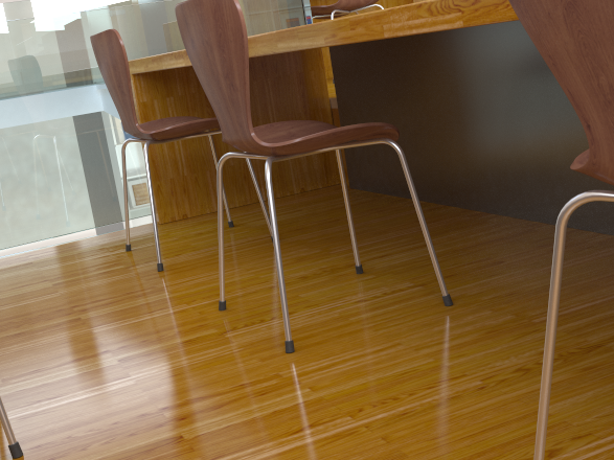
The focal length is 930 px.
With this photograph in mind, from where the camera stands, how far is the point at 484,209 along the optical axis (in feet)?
9.03

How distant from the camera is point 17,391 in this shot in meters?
1.81

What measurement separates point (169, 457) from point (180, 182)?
84.1 inches

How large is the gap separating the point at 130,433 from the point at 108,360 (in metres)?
0.43

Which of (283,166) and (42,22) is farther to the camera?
(283,166)

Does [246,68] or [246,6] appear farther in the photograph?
[246,6]

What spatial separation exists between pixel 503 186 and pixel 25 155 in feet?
5.45

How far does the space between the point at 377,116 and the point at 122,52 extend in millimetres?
1022

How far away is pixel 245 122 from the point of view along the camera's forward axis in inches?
71.8

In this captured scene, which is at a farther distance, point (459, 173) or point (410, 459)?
point (459, 173)

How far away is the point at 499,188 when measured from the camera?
266 cm

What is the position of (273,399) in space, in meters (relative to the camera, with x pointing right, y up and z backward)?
(-0.06, -0.28, -1.56)

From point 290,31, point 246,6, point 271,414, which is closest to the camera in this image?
point 271,414

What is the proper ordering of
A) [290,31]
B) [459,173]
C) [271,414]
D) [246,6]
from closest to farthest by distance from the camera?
1. [271,414]
2. [290,31]
3. [459,173]
4. [246,6]

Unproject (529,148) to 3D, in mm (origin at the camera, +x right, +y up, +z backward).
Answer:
(598, 217, -2488)

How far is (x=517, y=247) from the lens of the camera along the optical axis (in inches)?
90.4

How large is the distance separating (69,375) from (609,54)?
1311mm

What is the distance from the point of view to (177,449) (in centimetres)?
142

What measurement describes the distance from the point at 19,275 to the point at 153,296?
2.43ft

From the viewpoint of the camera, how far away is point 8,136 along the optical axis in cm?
321

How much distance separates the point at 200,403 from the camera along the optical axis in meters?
1.59

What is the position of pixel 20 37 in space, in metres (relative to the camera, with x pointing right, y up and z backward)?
(-0.99, 0.66, -3.19)

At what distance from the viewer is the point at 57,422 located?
161 centimetres
